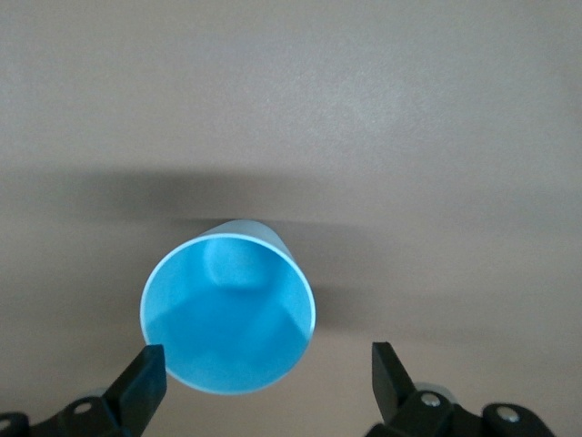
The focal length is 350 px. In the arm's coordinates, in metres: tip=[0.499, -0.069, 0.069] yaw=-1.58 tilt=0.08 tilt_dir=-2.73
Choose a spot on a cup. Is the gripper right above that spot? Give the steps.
Cup: at (229, 305)
Going straight down, the gripper lands at: (271, 308)
Gap right in the picture ≈ -0.027 m
Gap up in the picture ≈ -0.005 m
Picture right, in the arm's axes = (cos(yaw), sin(yaw)) = (cos(-1.58), sin(-1.58)) = (-0.009, -1.000)
Picture up, in the arm's axes = (-sin(yaw), cos(yaw)) = (1.000, -0.009)
Move = gap right · picture right + gap up · picture up = -0.027 · (-0.009, -1.000) + (-0.005) · (1.000, -0.009) = (-0.005, 0.027) m
Goal = tip + move = (0.499, -0.069) + (-0.005, 0.027) = (0.494, -0.042) m
Length of the move = √((-0.005)² + 0.027²) = 0.027 m
Lined up (within 0.02 m)? 0.027 ≥ 0.02, so no
